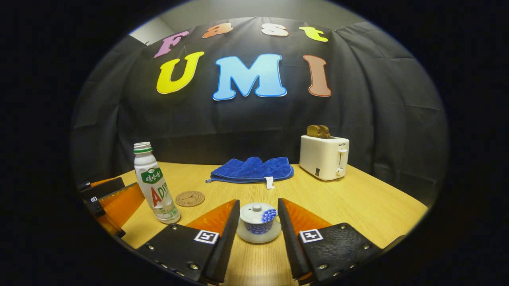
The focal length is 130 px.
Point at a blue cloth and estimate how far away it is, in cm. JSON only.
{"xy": [239, 172], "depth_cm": 44.6}
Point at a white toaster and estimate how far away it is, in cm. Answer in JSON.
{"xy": [324, 152], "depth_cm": 38.1}
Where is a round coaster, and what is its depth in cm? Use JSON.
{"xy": [188, 199], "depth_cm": 29.1}
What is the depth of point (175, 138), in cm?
61.4
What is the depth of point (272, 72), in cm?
57.4
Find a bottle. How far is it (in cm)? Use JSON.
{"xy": [151, 181], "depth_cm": 15.4}
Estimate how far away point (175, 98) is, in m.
0.575
